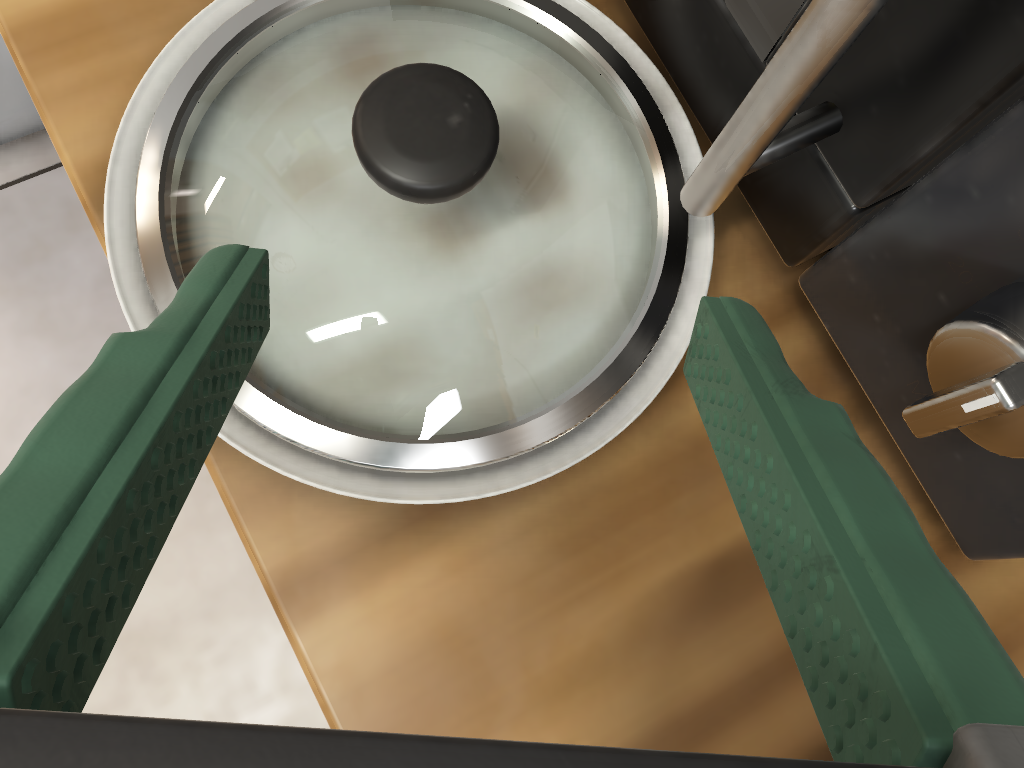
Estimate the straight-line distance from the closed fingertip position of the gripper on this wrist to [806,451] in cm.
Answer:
7.0

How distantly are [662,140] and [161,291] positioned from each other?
0.171m

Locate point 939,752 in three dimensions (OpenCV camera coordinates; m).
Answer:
(0.040, 0.034, 0.081)

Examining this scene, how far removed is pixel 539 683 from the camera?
0.907 ft

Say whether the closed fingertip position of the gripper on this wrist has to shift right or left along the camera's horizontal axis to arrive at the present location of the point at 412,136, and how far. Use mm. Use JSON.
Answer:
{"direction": "left", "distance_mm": 22}

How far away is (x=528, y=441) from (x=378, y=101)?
10.8cm

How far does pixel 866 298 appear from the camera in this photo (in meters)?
0.272

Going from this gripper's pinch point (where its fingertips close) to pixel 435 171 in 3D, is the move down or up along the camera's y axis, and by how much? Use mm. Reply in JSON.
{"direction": "up", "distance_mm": 44}

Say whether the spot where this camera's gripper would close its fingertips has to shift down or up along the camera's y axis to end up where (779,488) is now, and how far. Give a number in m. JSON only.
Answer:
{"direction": "down", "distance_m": 0.028}

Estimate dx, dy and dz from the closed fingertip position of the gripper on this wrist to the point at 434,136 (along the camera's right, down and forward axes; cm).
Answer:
(-1.6, -5.4, 7.1)

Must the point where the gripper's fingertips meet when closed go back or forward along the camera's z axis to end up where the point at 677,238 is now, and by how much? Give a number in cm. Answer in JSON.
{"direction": "forward", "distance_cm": 12.4}

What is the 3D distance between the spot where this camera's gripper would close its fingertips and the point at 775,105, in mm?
89

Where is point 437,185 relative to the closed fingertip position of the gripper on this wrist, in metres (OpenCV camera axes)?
(-0.015, -0.040, 0.069)

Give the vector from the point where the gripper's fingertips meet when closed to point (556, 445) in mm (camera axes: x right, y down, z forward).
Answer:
(19, 33, 109)

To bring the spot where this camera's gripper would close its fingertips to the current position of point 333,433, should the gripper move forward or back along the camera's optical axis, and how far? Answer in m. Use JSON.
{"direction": "forward", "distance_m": 0.094}

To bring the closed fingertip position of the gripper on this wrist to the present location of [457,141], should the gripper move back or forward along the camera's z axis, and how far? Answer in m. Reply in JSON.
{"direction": "forward", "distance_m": 0.071}

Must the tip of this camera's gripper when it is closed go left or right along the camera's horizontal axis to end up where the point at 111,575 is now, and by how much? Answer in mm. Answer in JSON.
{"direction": "left", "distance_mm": 38}

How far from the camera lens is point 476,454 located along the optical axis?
0.266 metres

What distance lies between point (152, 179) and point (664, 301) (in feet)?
0.548

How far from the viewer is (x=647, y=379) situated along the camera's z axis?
28.5 centimetres
